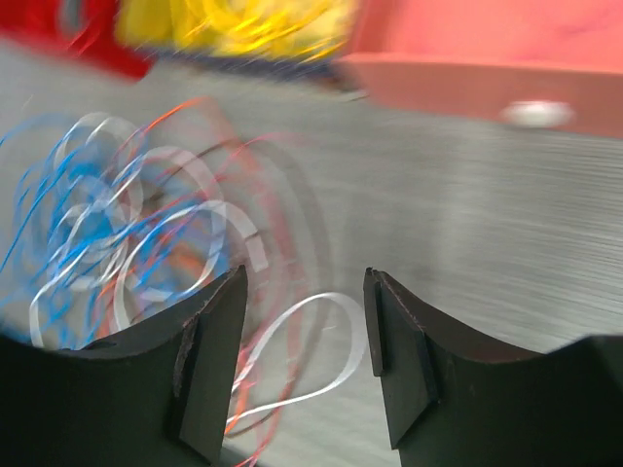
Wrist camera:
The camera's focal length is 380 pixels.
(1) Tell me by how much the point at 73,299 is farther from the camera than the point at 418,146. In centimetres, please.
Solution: 11 centimeters
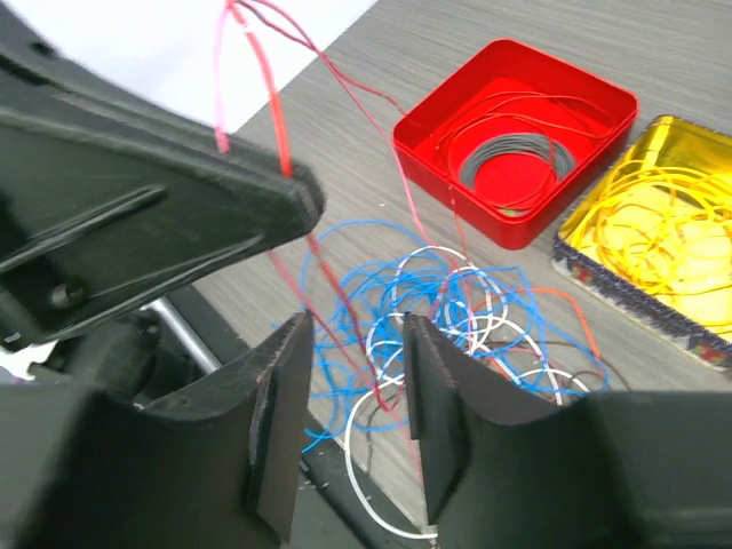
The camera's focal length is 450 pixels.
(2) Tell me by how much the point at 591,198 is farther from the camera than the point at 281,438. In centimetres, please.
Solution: 31 centimeters
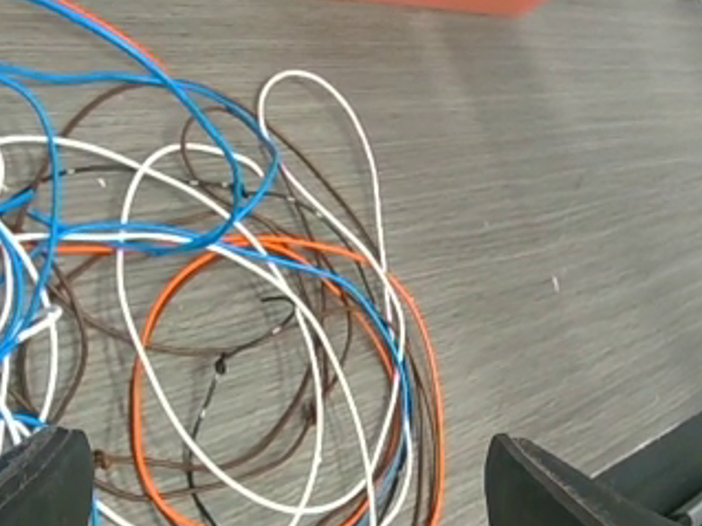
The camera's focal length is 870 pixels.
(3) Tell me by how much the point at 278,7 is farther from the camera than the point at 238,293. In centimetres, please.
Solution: 7 centimeters
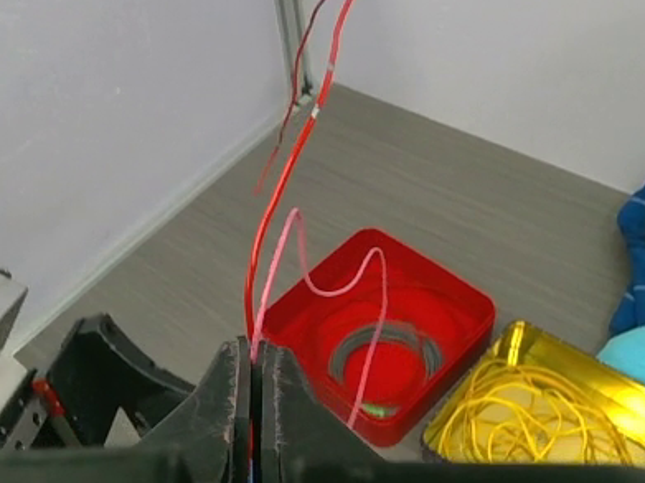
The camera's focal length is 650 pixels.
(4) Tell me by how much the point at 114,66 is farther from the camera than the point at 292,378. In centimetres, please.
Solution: 67 centimeters
